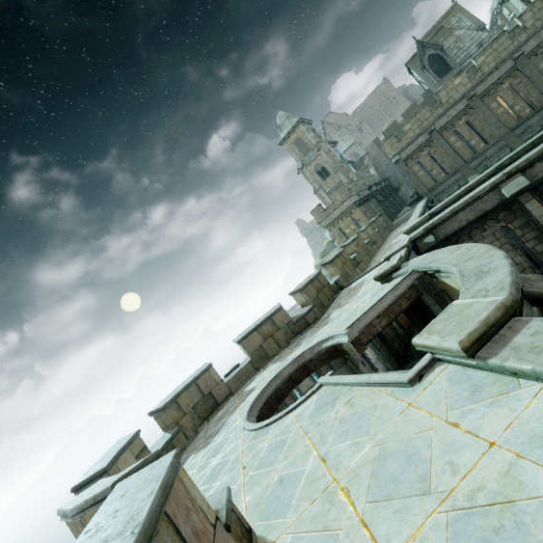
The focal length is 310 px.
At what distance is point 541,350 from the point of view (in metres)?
2.90

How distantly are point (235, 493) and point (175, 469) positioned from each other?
2731 mm

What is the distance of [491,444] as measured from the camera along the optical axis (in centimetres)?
265

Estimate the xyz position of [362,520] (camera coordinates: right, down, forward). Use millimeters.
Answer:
(816, 2226, 2896)

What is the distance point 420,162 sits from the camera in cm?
2574

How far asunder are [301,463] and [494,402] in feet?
8.55

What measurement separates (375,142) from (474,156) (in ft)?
79.7

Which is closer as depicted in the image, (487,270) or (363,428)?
(363,428)

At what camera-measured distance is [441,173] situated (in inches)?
997

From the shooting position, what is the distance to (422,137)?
81.5 feet

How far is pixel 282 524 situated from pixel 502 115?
28921 millimetres

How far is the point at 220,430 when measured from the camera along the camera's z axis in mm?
8656

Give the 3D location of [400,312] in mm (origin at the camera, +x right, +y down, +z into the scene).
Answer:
(3527, 1075, 8543)

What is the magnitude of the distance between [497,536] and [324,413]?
128 inches

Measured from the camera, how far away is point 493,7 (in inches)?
2679

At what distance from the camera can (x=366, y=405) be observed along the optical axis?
452cm

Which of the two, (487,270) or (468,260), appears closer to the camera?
(487,270)

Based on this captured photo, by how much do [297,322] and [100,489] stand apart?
360 inches

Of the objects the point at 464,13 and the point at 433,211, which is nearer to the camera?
the point at 433,211

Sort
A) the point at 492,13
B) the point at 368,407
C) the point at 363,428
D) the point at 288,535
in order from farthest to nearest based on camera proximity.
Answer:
the point at 492,13 > the point at 368,407 > the point at 363,428 > the point at 288,535

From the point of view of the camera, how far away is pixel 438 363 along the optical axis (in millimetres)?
4181

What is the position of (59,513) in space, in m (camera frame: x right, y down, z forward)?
(-3.11, 3.53, 4.63)

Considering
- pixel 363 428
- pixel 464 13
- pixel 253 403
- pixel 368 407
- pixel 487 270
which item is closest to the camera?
pixel 363 428
